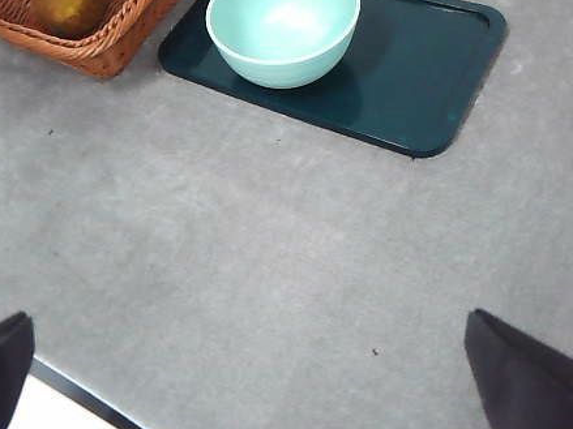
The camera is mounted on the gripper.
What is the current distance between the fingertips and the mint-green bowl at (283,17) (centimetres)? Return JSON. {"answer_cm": 42.6}
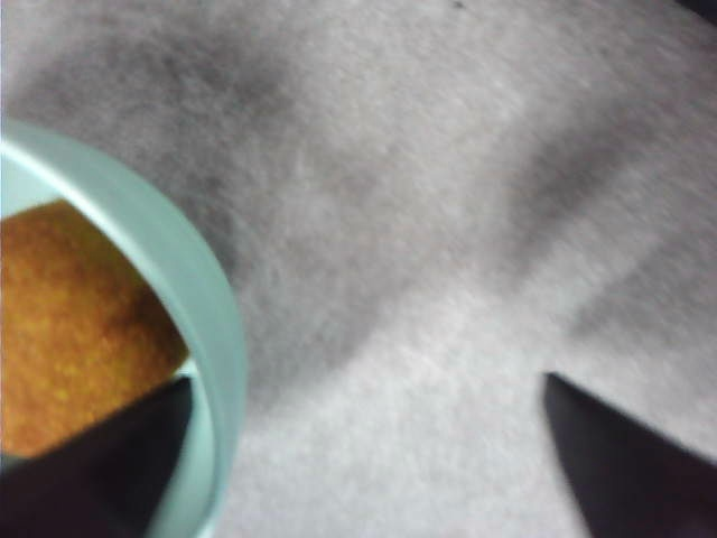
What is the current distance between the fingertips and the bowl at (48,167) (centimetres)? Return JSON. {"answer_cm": 8.1}
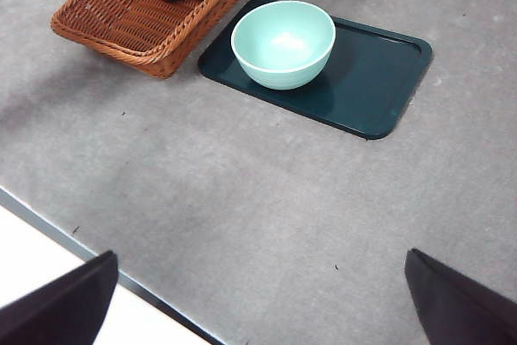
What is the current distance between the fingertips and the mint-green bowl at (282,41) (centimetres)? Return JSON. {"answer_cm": 42.6}
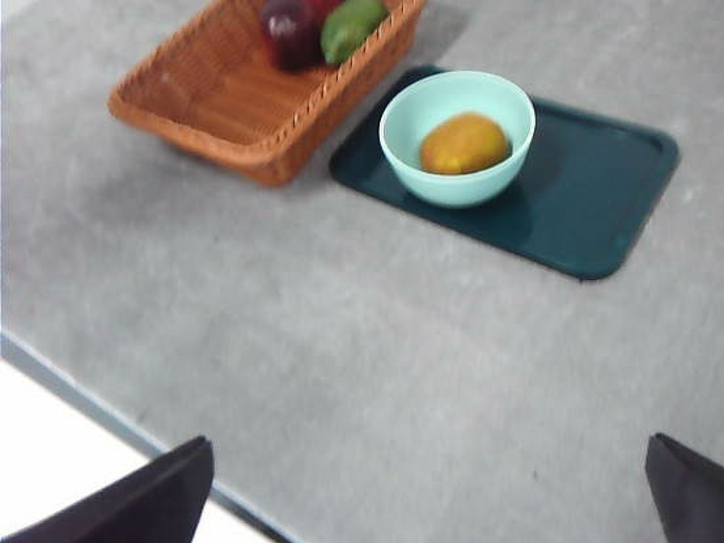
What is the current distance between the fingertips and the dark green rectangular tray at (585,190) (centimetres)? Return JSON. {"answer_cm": 40.0}
